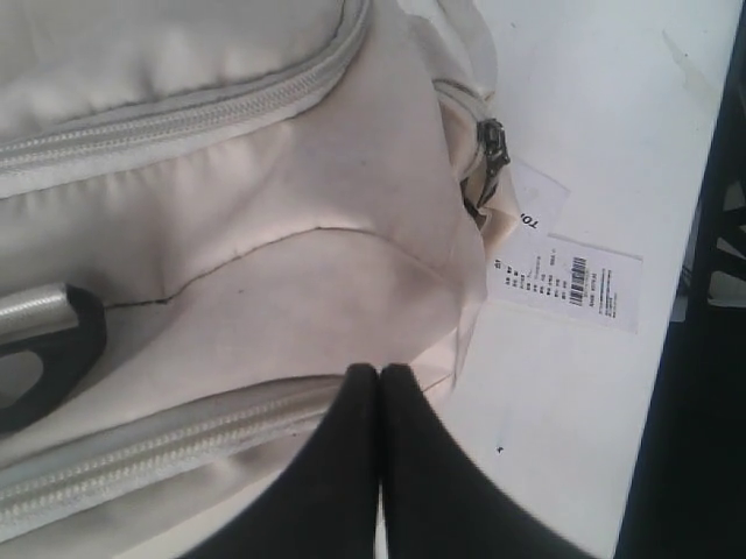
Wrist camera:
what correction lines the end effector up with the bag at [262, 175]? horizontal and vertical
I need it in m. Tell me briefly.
Just 0.029 meters left and 0.040 meters up.
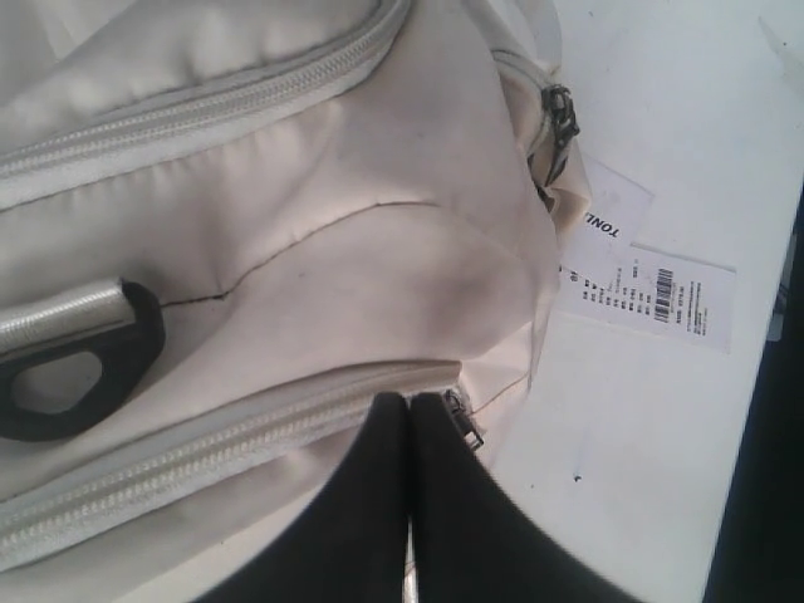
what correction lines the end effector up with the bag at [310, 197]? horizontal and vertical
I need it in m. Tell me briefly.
Just 0.022 meters left and 0.038 meters up.
